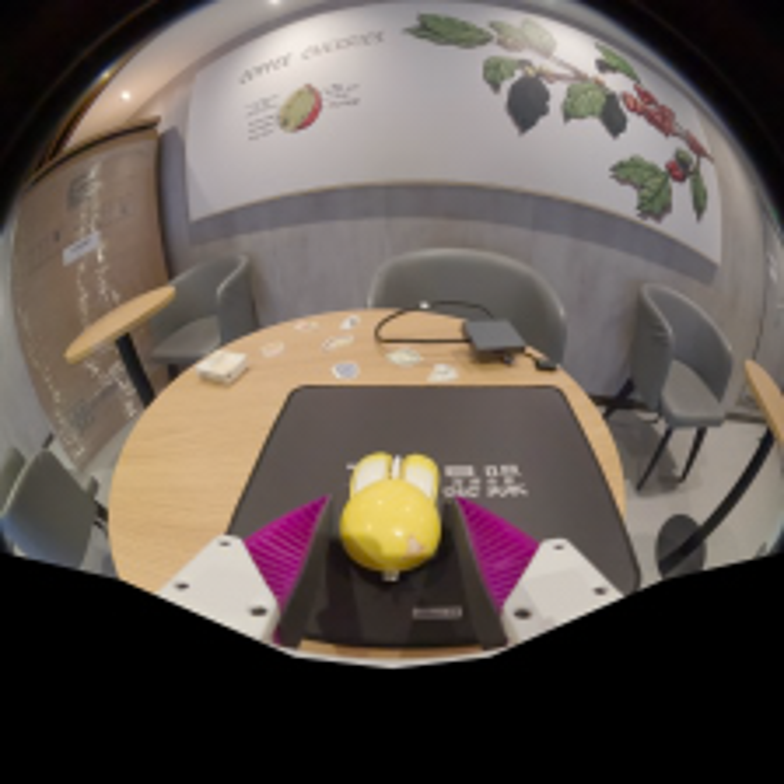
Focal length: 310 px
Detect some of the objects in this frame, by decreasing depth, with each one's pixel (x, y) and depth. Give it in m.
- gray chair: [211, 306]; 1.610 m
- gray chair: [502, 285]; 1.010 m
- sticker: [404, 358]; 0.384 m
- sticker: [344, 369]; 0.369 m
- small white box: [222, 365]; 0.358 m
- sticker: [442, 372]; 0.356 m
- black mat: [523, 453]; 0.245 m
- round wooden table: [180, 477]; 0.230 m

